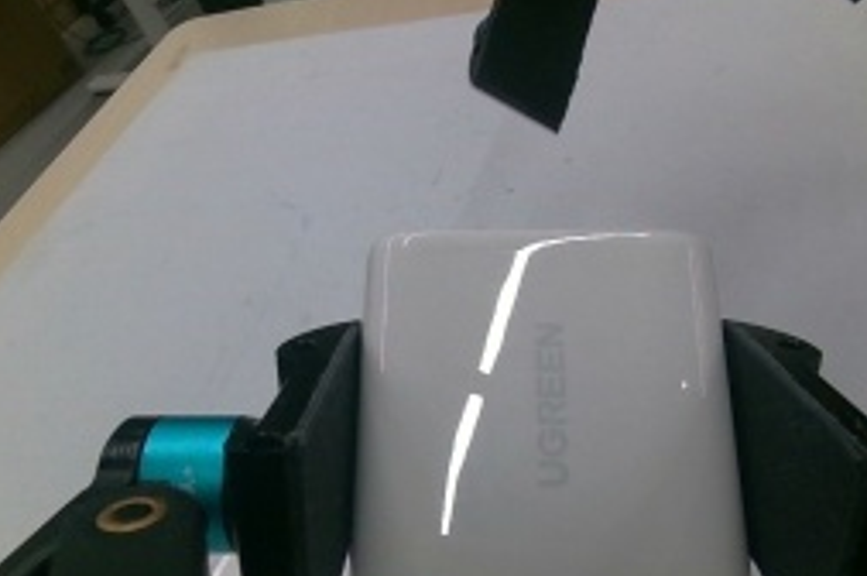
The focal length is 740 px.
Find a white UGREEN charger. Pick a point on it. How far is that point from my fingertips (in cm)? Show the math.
Where the fingertips would meet: at (541, 415), depth ≈ 11.2 cm
White UGREEN charger: at (550, 478), depth ≈ 9.7 cm
Forward = object depth - fingertip depth = 9.7 - 11.2 = -1.5 cm
Right of the fingertips ≈ 0.0 cm
Down from the fingertips ≈ 0.7 cm
Straight-line distance = √(forward² + right² + down²) = √((-1.5)² + 0.0² + 0.7²) = 1.7 cm
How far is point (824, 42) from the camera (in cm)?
39.8
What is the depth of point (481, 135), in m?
0.425
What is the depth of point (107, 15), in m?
3.421
